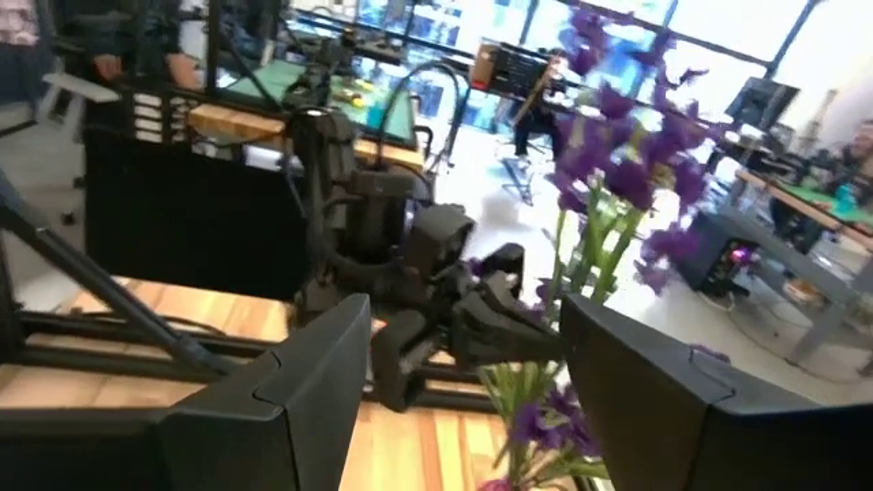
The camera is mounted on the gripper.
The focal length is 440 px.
Prompt: What's the physical length of the purple flower at (x=629, y=184)?
Response: 26 millimeters

Prompt: Width of the purple flower at (x=629, y=184) please.
Response: 18 millimeters

